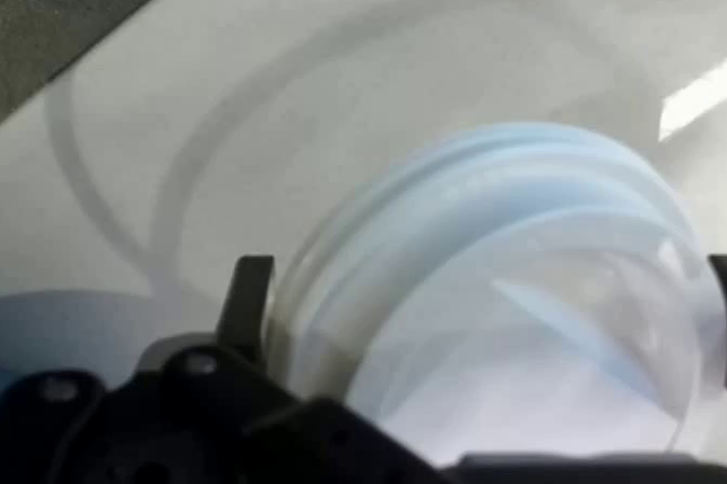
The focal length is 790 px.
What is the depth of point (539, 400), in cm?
14.6
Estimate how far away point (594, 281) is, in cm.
14.0
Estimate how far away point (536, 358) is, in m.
0.142
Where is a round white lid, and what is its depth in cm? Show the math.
Location: (494, 253)
Opposite edges: (275, 304), (717, 281)
Size in pixels = sqrt((717 - 275)^2 + (304 - 281)^2) = 443 px
True size: about 7.9 cm
Distance from the camera = focal length * true size / size in pixels = 790 * 7.9 / 443 = 14.1 cm
